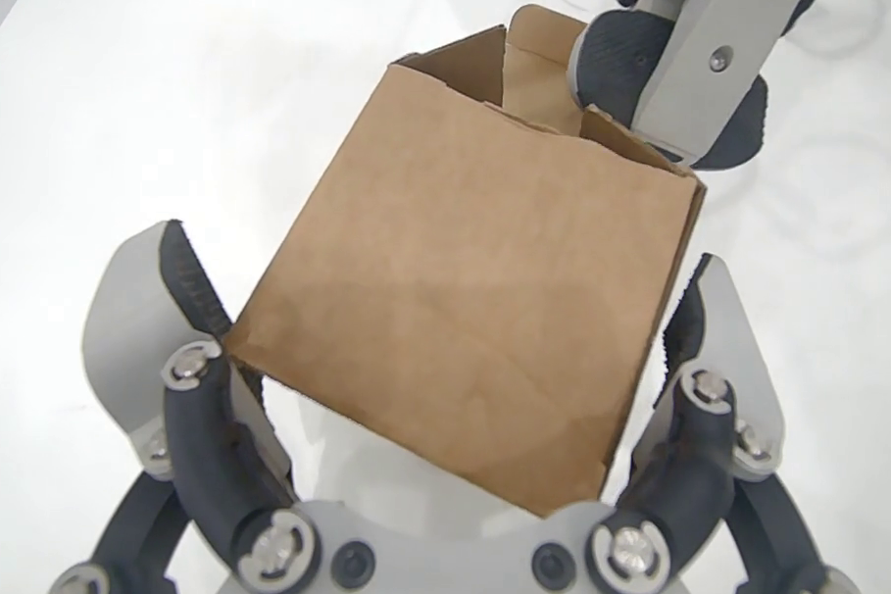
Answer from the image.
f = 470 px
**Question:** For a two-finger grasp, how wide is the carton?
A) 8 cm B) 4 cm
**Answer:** A

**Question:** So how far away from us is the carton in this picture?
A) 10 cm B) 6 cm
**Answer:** A

